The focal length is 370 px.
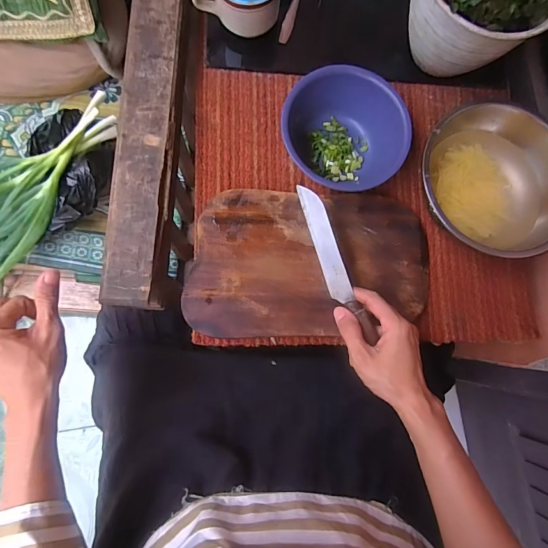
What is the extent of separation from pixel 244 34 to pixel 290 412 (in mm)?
501

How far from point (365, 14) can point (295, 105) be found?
22.8 cm

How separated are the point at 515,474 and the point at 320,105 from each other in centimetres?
82.6

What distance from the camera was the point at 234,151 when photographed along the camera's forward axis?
49.4 cm

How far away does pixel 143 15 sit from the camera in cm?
46.9

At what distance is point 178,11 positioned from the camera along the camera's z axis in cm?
47.5

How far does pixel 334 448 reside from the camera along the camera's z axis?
412 millimetres

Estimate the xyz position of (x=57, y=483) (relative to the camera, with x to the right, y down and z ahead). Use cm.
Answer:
(-20.0, 19.5, 33.8)

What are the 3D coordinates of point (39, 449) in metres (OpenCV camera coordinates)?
(-0.208, 0.157, 0.327)

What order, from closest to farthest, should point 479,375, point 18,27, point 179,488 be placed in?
point 179,488, point 18,27, point 479,375

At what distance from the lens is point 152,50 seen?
1.518ft

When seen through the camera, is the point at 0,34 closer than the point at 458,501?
No

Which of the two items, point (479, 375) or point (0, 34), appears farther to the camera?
point (479, 375)

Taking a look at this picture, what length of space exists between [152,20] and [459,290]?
1.692 feet

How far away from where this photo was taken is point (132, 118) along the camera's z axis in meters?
0.45

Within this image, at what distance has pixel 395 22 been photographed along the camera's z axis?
54.7 centimetres

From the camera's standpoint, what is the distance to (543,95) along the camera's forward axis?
0.50 metres

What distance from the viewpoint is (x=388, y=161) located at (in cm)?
45.3

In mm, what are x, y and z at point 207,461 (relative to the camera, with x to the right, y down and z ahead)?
(-73, 208, 399)

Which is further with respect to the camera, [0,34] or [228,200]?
[0,34]

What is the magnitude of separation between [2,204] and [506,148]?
76.8 cm

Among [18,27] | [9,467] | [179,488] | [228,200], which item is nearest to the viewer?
[9,467]

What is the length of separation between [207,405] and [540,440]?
2.198 feet
